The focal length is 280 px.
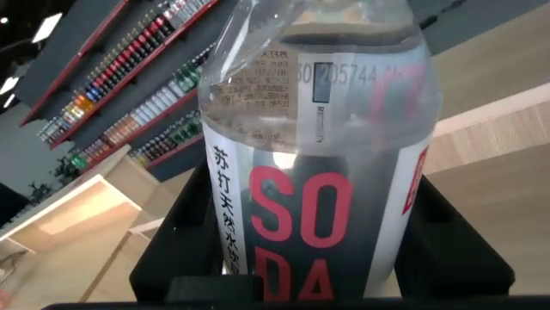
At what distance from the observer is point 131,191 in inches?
37.87

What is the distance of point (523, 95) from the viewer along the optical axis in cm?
37.0

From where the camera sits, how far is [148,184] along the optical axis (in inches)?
39.87
